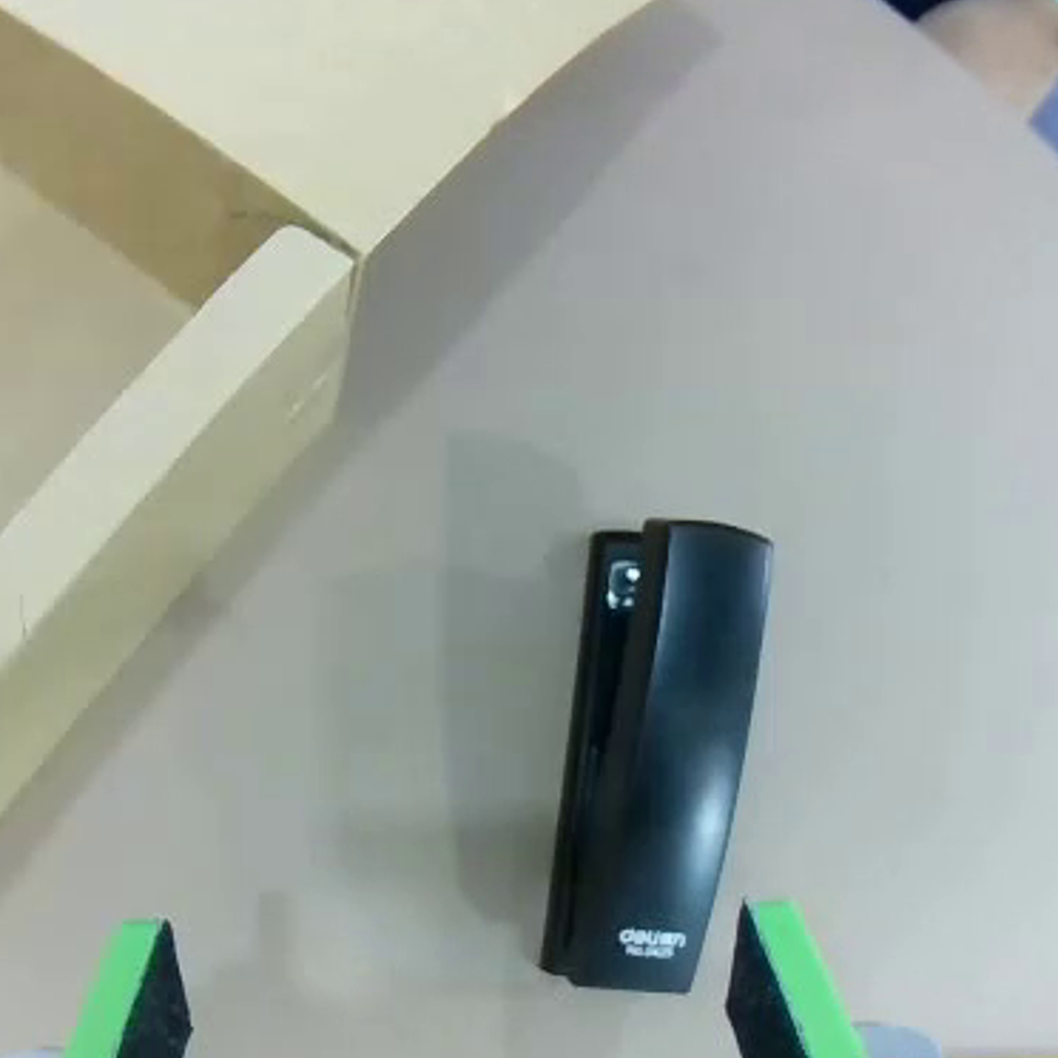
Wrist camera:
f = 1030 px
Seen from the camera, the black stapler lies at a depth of 22.7 cm.
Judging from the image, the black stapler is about 10.9 cm long.
